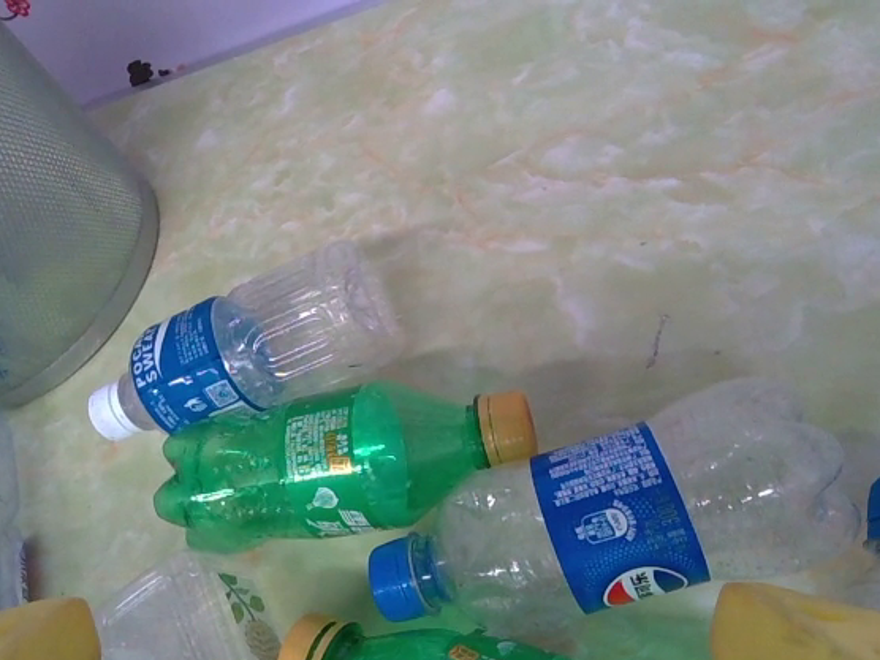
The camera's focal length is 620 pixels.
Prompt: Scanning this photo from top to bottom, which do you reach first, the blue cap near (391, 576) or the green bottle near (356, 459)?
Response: the green bottle

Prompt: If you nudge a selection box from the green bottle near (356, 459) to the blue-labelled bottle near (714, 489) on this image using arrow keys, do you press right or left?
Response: right

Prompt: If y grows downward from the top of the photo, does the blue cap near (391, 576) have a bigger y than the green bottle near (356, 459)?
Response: yes

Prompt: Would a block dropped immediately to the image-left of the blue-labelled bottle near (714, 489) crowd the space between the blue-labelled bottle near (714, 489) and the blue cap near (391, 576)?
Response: yes

